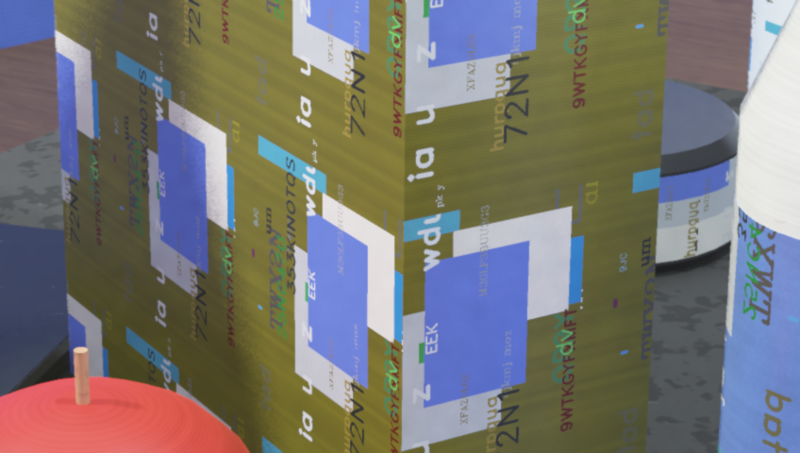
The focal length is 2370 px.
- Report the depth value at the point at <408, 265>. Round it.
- About 17 inches
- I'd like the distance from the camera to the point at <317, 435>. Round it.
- About 19 inches
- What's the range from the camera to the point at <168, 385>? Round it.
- About 21 inches
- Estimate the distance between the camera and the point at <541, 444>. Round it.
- About 18 inches
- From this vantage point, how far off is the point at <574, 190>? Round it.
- About 18 inches
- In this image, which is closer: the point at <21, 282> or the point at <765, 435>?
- The point at <765, 435>
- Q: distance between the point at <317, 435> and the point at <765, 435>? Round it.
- About 4 inches
